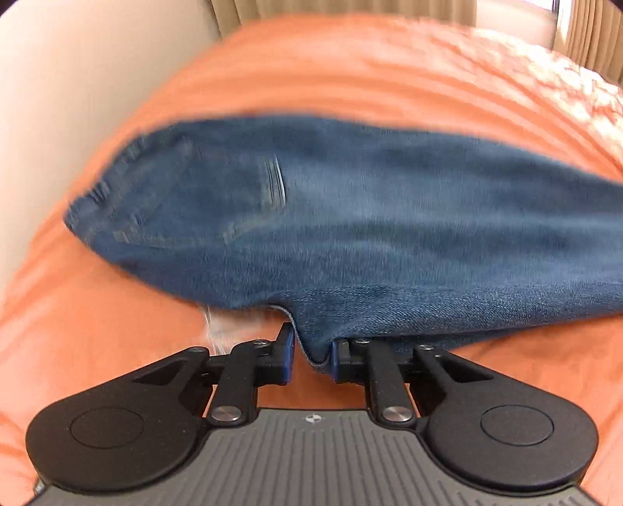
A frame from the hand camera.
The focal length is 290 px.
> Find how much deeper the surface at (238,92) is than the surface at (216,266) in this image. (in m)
0.20 metres
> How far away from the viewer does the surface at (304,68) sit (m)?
0.44 metres
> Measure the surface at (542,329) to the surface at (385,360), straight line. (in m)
0.17 metres
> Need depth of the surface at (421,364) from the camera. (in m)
0.09 metres
